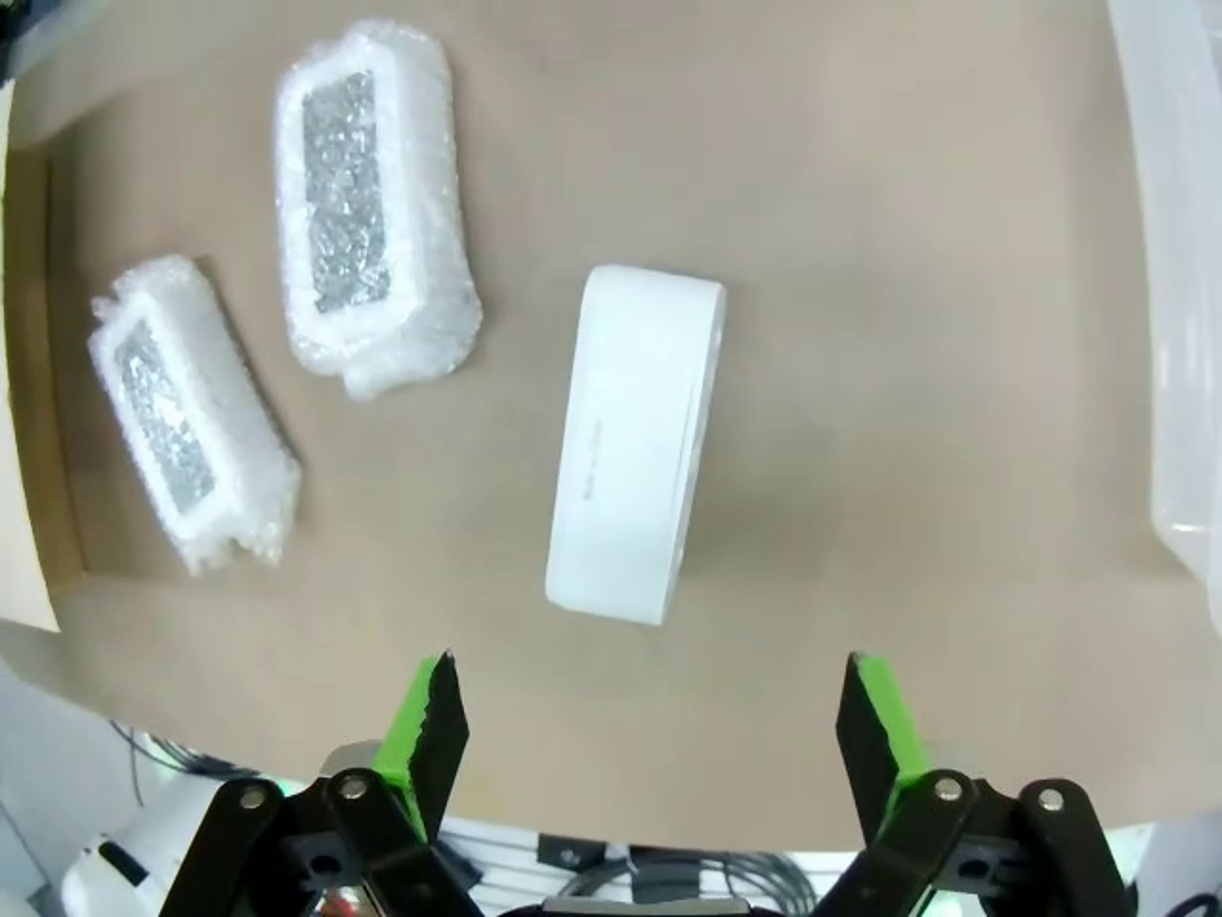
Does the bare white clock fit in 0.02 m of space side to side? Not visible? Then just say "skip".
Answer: no
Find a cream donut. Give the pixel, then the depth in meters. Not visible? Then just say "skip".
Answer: skip
